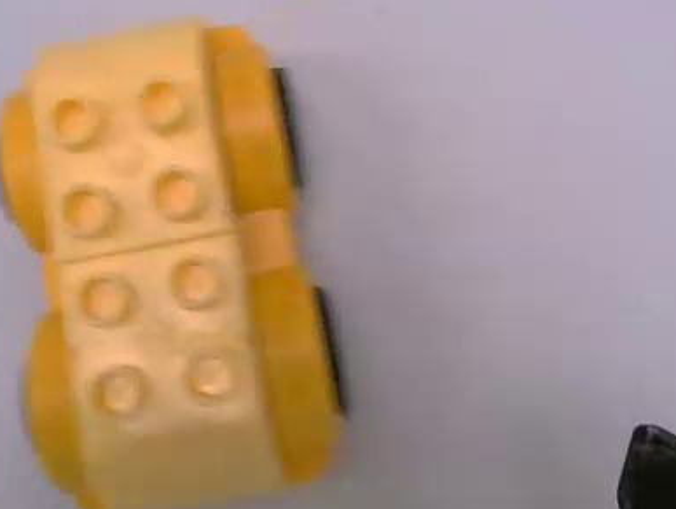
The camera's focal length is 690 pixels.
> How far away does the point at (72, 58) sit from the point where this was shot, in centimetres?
It's 12.0 centimetres away.
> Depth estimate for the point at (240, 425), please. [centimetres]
I'd estimate 11.5 centimetres.
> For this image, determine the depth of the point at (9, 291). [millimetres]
Around 153 millimetres.
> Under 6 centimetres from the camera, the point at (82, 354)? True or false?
False.
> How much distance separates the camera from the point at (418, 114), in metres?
It's about 0.161 metres away.
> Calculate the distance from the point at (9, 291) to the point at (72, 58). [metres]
roughly 0.062 metres
